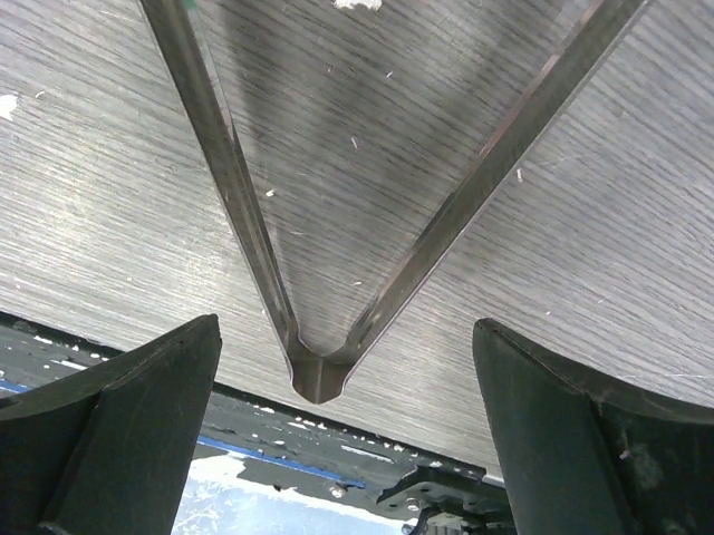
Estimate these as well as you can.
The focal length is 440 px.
Say the depth of the spot at [143, 64].
Approx. 11.5 cm
For the log: distance between the spot at [54, 235] and the spot at [636, 392]?
Approx. 18.8 cm
Is the camera closer to the spot at [54, 235] than to the spot at [678, 429]?
No
The spot at [595, 415] — depth?
Approx. 7.5 cm
What distance is the spot at [653, 323] from the camera at?
Approx. 17.4 cm
Looking at this photo, what's the depth of the spot at [314, 429]?
Approx. 26.1 cm
